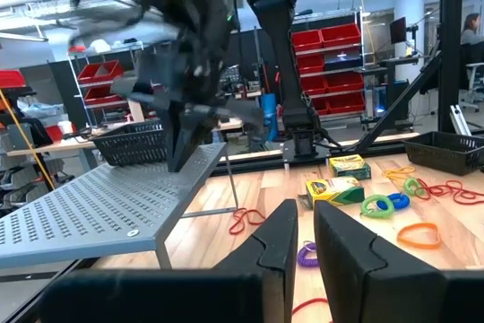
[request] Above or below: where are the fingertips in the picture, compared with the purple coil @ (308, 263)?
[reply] above
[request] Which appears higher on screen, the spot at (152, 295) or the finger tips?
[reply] the finger tips
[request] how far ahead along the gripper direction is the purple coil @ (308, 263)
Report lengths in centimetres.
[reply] roughly 22.4 cm
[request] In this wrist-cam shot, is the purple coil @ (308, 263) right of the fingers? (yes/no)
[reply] yes
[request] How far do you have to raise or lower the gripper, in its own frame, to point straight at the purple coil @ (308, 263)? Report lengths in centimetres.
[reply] down 20.2 cm
